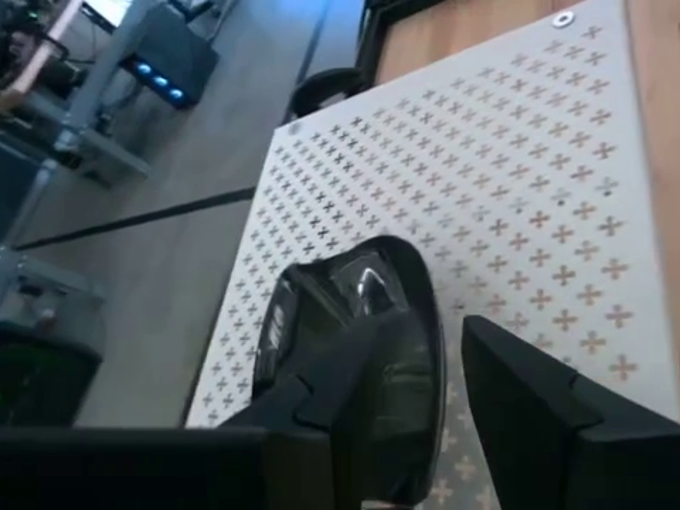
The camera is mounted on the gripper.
Question: Along the viewing direction, how far away is pixel (41, 282)?
Options: 9.4 ft | 4.6 ft
Answer: 9.4 ft

Question: Along the viewing direction, how far away is pixel (196, 72)?
Options: 31.5 ft | 19.1 ft | 11.6 ft
Answer: 11.6 ft

Question: Along the viewing direction, how far away is pixel (465, 125)?
Options: 0.7 ft | 0.3 ft | 0.5 ft
Answer: 0.7 ft

Question: Along the viewing direction, how far away is pixel (412, 82)?
Options: 0.4 ft | 0.8 ft | 1.6 ft | 0.2 ft
Answer: 0.8 ft

